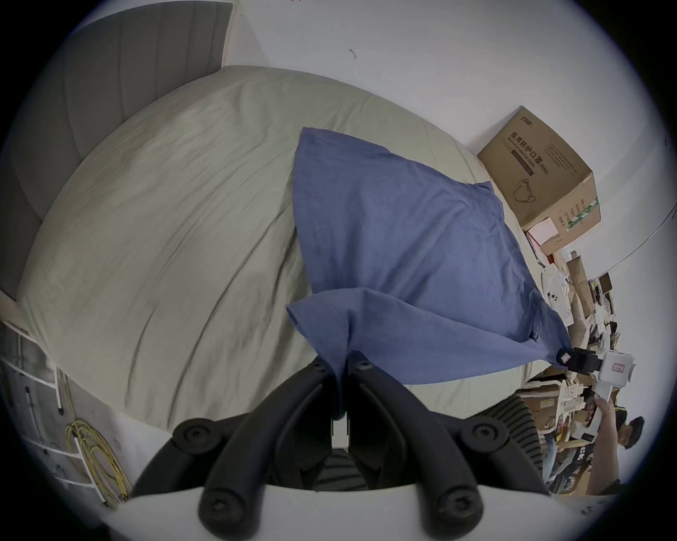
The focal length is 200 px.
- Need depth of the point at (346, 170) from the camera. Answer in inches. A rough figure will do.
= 12
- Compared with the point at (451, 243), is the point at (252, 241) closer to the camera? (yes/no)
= Yes.
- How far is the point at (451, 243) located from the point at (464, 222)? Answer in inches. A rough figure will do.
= 4
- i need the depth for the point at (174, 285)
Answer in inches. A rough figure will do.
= 6
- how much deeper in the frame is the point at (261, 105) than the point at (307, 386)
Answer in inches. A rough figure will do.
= 10
